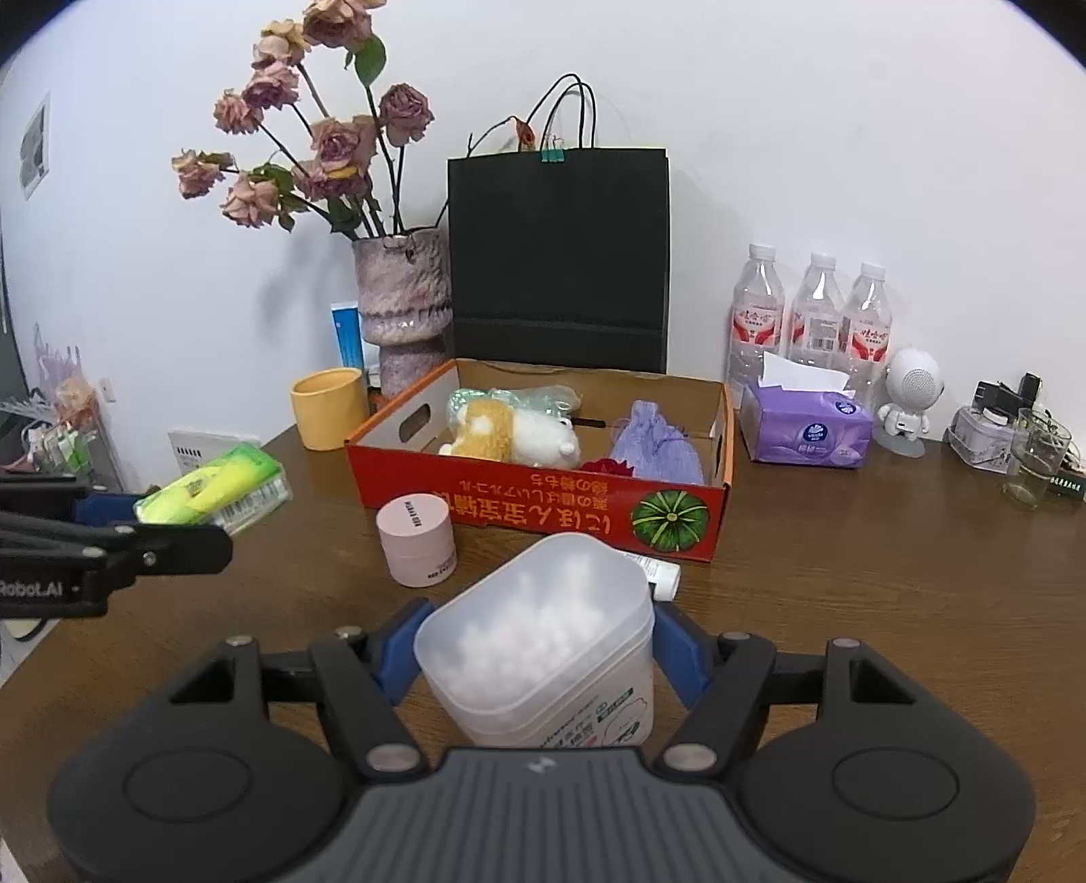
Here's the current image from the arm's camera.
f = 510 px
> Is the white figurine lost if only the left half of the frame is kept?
yes
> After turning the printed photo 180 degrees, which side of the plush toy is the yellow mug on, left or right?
right
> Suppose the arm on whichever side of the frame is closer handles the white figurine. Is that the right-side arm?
yes
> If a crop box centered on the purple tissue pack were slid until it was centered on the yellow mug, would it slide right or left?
left
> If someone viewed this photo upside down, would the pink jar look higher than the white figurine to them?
yes
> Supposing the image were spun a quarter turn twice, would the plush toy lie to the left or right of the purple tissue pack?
right
